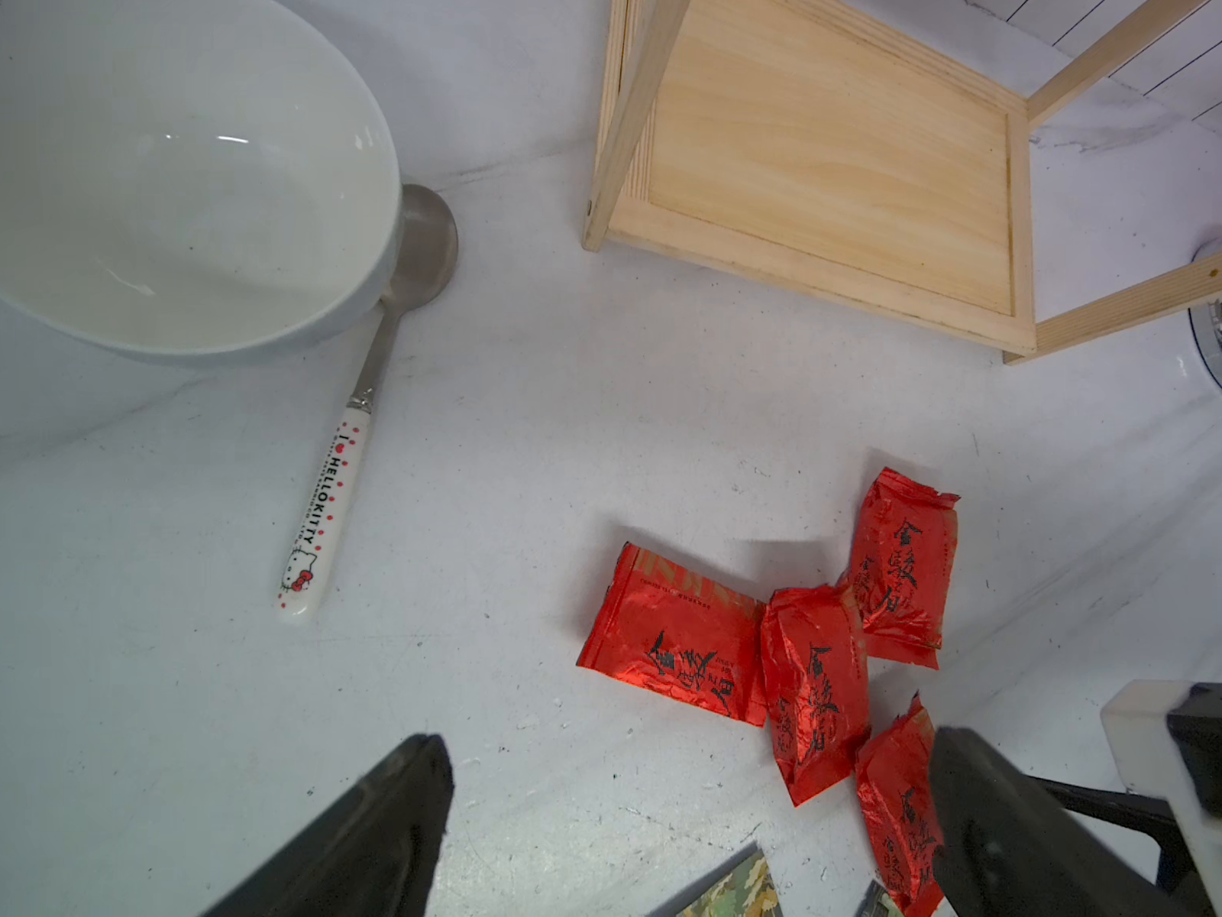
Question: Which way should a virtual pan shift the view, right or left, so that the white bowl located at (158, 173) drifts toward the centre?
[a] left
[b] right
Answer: a

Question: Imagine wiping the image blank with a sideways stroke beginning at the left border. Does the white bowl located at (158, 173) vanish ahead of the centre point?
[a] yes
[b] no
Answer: a

